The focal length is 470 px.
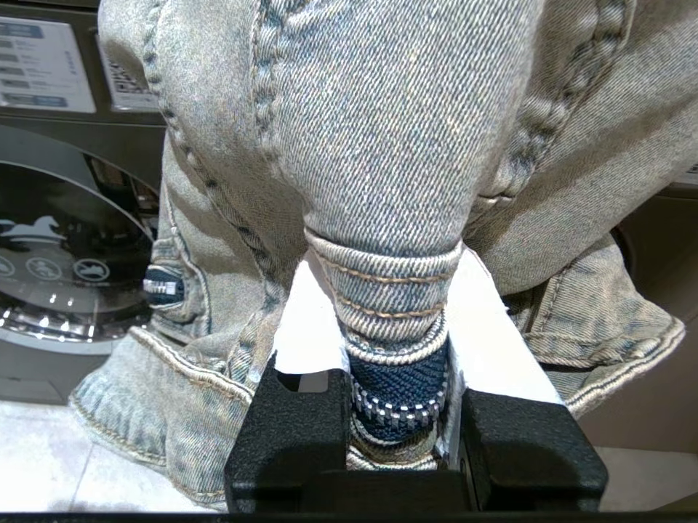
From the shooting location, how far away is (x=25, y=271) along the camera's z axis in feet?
2.539

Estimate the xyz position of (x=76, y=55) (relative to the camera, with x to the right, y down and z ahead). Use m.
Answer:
(-0.289, -0.218, 0.492)

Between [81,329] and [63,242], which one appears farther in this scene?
[81,329]

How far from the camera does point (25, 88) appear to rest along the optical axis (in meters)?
0.514

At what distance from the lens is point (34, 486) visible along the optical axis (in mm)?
1041

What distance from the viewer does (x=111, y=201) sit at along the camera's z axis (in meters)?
0.667

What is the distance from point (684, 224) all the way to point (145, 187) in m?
0.762

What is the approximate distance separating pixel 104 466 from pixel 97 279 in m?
0.550

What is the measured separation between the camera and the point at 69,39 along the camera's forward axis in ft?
1.569

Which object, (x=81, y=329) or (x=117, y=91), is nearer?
(x=117, y=91)

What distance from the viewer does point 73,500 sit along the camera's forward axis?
103.0cm

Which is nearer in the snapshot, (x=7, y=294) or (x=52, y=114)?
(x=52, y=114)

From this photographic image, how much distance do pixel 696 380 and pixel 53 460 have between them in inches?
57.39

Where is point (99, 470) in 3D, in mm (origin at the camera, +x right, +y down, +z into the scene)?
(-583, 487, 1081)

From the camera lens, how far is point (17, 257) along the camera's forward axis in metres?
0.749

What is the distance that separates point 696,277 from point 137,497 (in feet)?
3.977

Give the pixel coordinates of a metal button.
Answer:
(162,285)

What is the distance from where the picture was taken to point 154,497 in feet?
3.482
